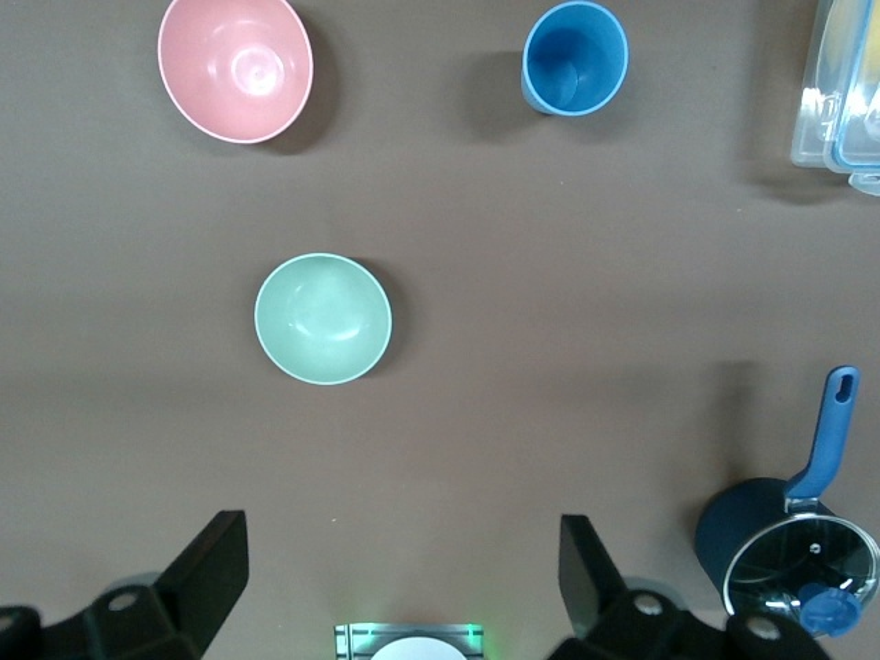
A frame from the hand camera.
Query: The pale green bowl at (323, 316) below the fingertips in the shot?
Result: no
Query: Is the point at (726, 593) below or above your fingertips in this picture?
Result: below
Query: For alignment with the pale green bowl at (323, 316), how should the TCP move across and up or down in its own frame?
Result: left by 11.7 cm, up by 2.7 cm
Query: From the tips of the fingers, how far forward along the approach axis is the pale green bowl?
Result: around 43.0 cm
